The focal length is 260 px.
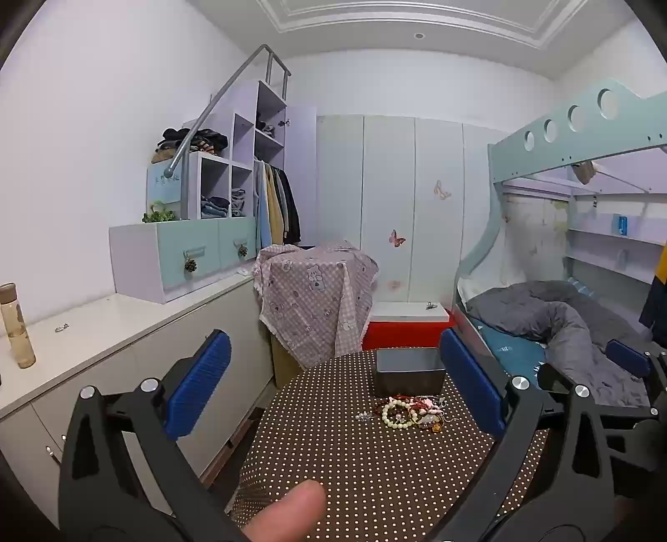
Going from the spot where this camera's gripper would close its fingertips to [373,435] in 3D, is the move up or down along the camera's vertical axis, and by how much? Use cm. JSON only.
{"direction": "down", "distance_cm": 26.4}

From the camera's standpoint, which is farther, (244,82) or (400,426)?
(244,82)

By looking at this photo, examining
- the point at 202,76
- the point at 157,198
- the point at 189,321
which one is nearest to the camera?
the point at 189,321

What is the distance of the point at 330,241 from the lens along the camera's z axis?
1971 millimetres

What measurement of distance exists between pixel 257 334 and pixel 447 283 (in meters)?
1.432

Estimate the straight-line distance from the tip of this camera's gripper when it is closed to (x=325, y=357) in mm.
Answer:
1249

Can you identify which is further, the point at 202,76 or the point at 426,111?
the point at 426,111

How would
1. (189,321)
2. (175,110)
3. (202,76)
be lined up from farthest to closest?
(202,76), (175,110), (189,321)

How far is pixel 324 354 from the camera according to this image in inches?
50.44

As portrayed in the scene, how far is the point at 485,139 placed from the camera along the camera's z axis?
163.7 cm

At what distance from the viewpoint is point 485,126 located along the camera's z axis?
1624 millimetres

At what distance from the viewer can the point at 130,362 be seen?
1.605 ft

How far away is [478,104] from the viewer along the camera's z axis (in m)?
1.600

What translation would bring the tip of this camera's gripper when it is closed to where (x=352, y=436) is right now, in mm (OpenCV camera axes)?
(30, 264, 226)

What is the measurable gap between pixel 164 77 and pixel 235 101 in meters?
0.519

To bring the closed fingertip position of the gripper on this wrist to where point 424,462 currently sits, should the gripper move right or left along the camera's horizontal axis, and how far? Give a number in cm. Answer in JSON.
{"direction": "right", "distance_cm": 13.6}

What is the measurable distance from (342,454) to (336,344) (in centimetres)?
90.7

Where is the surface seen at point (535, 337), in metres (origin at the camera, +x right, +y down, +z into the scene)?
(1.091, 0.434, 1.043)

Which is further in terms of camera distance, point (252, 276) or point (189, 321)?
point (252, 276)

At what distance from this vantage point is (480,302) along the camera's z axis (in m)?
1.494

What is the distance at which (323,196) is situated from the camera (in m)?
1.923

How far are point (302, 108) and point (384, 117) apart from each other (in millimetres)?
636

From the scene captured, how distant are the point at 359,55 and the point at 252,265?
1907 millimetres

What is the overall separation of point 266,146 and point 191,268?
1185 millimetres

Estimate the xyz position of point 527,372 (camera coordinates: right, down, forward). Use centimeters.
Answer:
(84.6, 50.4, 81.6)

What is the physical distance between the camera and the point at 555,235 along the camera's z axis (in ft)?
5.329

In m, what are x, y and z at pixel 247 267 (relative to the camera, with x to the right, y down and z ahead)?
(-0.465, 0.046, 1.324)
